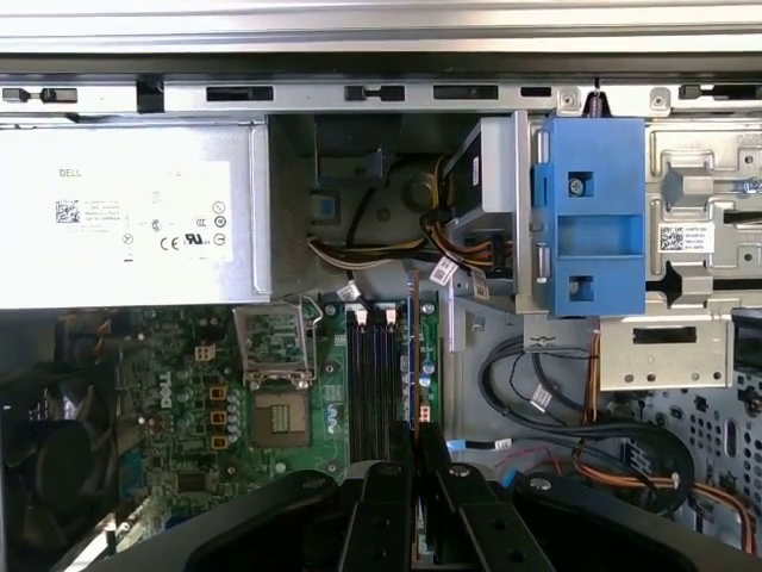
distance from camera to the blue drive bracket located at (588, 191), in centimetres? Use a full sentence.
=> Looking through the camera, the blue drive bracket located at (588, 191) is about 19.7 centimetres away.
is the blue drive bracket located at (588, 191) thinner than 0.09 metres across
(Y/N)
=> Y
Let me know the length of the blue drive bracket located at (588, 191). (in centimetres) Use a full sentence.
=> The longest side of the blue drive bracket located at (588, 191) is approximately 8.1 centimetres.
